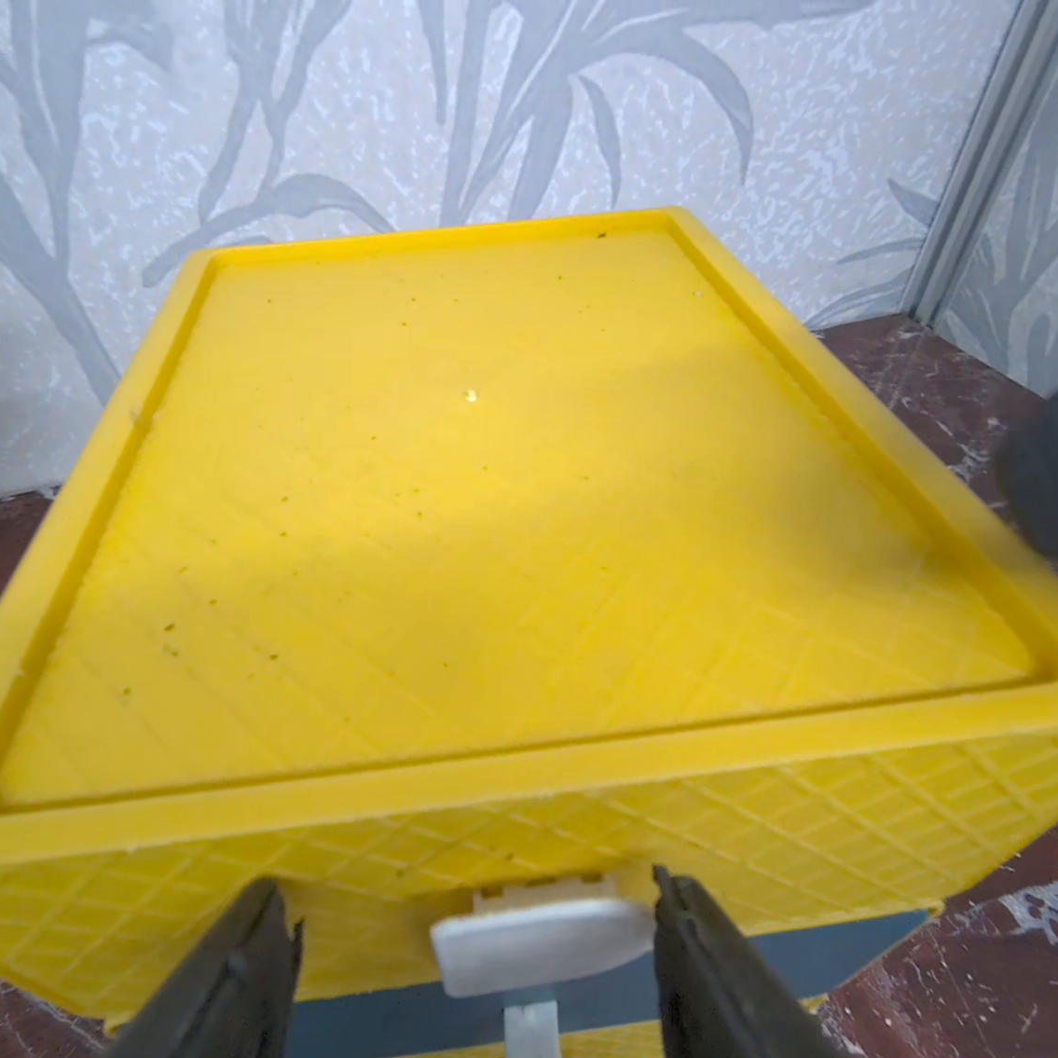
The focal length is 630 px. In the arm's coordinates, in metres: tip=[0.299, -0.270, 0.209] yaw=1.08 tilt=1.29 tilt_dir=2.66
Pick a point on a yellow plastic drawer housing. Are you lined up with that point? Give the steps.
Yellow plastic drawer housing: pixel (501, 580)
Where the gripper would land if lowered vertically: (469, 911)
Error right in the picture ≈ 0.005 m
Error up in the picture ≈ 0.047 m
Picture right, in the arm's axes = (cos(yaw), sin(yaw)) = (cos(1.08), sin(1.08)) = (0.471, 0.882)
Picture up, in the arm's axes = (-sin(yaw), cos(yaw)) = (-0.882, 0.471)
Move = error right · picture right + error up · picture up = 0.005 · (0.471, 0.882) + 0.047 · (-0.882, 0.471) = (-0.039, 0.027) m
Goal = tip + move = (0.299, -0.270) + (-0.039, 0.027) = (0.260, -0.243) m
Distance to move = √((-0.039)² + 0.027²) = 0.047 m
Lined up (within 0.02 m)? 0.047 ≥ 0.02, so no
